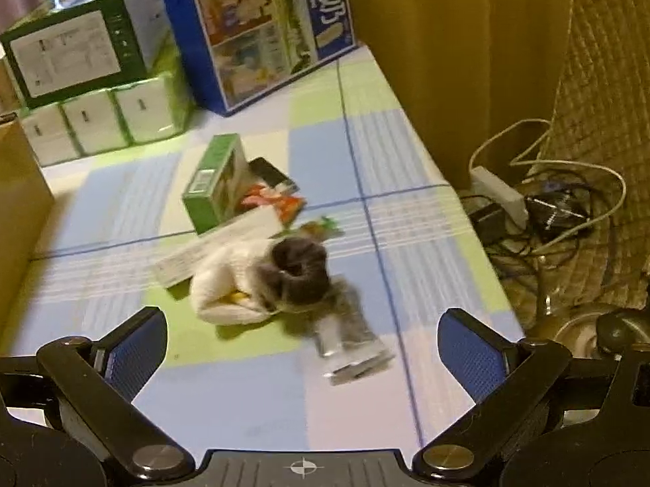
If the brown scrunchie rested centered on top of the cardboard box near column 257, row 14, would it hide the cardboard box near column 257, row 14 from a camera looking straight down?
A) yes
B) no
B
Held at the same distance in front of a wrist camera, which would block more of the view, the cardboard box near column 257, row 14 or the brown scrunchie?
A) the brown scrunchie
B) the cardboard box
B
